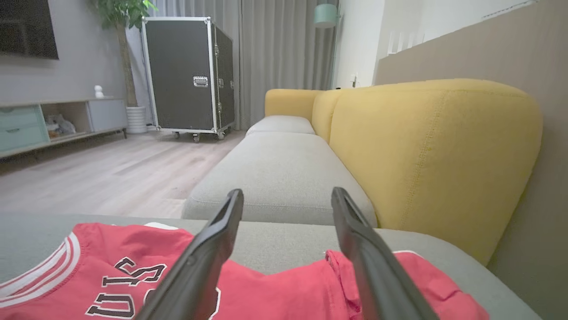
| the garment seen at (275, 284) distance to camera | 0.25 m |
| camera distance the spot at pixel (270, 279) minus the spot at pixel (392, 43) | -1.21 m |
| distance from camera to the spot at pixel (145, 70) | 3.30 m |
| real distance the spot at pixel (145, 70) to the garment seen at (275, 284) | 4.11 m |
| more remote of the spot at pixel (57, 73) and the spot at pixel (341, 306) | the spot at pixel (57, 73) |
